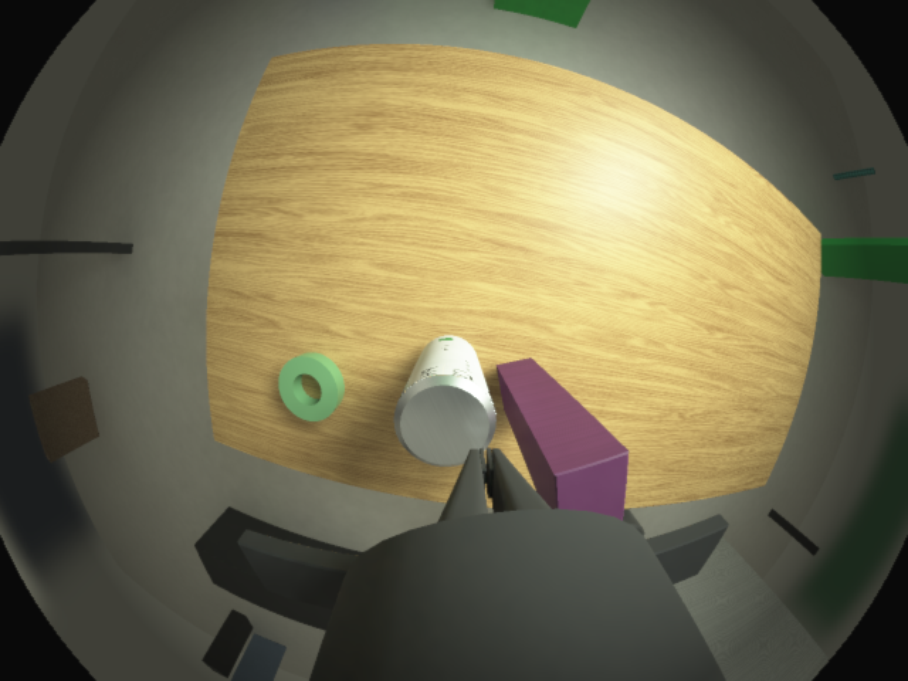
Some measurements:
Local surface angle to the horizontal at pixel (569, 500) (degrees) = 0
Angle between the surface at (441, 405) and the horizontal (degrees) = 0
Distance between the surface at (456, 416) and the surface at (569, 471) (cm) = 6.2
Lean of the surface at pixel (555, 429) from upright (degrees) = 0
